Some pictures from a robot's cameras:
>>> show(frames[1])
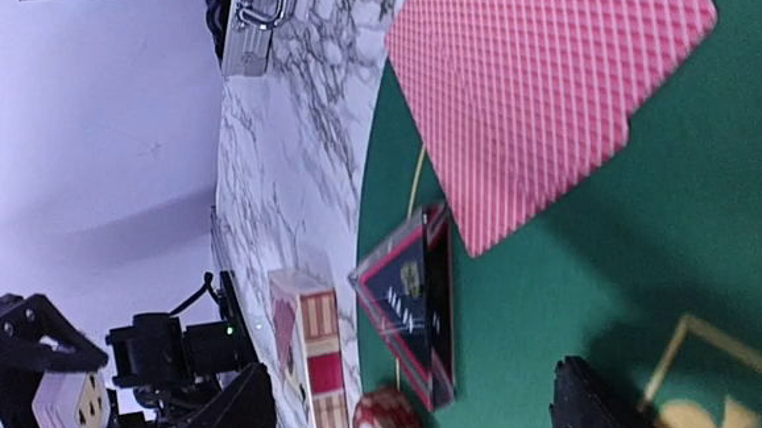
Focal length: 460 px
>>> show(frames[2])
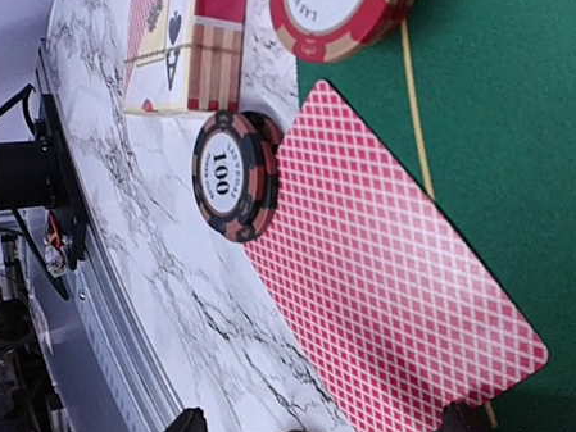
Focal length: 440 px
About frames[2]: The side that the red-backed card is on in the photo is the right.
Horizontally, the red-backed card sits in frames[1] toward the right.
